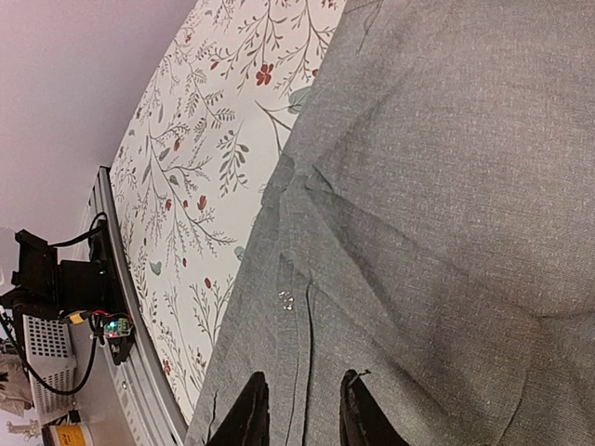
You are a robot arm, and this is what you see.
- Going by depth from the camera, is the spot at pixel column 451, row 280 the nearer one relative to the spot at pixel column 143, row 400?
a: Yes
b: No
- a: Yes
- Please tell me whether the spot at pixel column 547, row 229 or the spot at pixel column 27, row 259 is farther from the camera.
a: the spot at pixel column 547, row 229
b: the spot at pixel column 27, row 259
- b: the spot at pixel column 27, row 259
- Which of the spot at pixel column 105, row 245 or the spot at pixel column 199, row 49 is the shorter distance from the camera?
a: the spot at pixel column 105, row 245
b: the spot at pixel column 199, row 49
- b: the spot at pixel column 199, row 49
- From where this photo was taken, how far away is the spot at pixel column 180, row 300?
a: 11.4 cm
b: 23.5 cm
- b: 23.5 cm
- How far are the spot at pixel column 547, row 229 and the spot at pixel column 180, row 300 from each other?
a: 6.5 cm
b: 12.6 cm
c: 3.4 cm
d: 24.3 cm
- d: 24.3 cm
